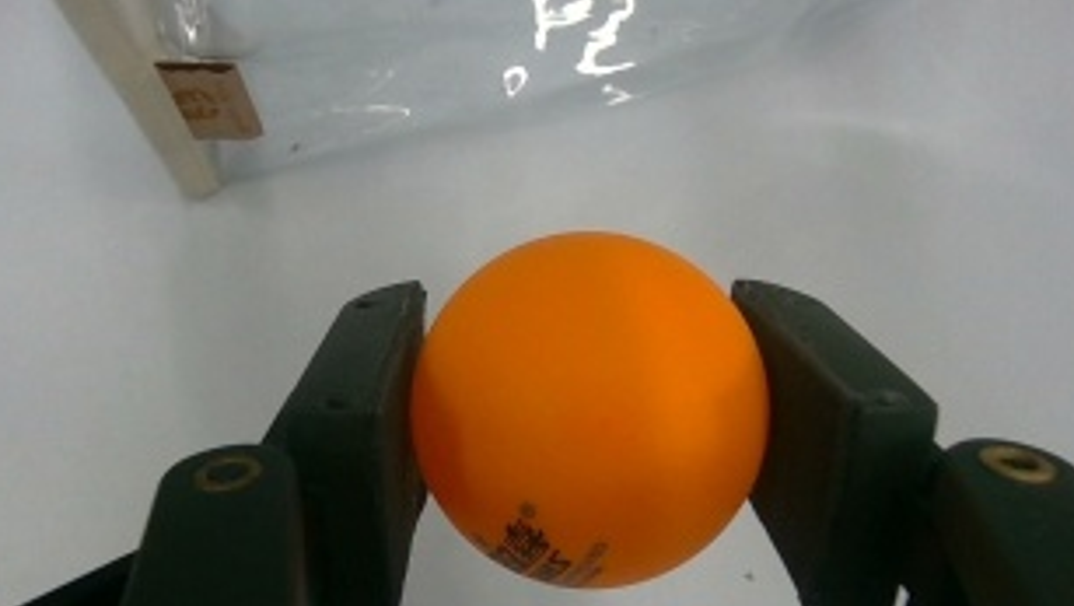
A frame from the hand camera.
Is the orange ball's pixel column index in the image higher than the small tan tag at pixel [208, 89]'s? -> Yes
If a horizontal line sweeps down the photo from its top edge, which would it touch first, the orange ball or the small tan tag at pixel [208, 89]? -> The small tan tag
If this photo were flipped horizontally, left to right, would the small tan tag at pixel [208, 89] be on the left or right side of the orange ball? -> Right
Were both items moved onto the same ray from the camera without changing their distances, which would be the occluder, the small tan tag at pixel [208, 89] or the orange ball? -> The orange ball
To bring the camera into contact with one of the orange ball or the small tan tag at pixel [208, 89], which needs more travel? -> The small tan tag
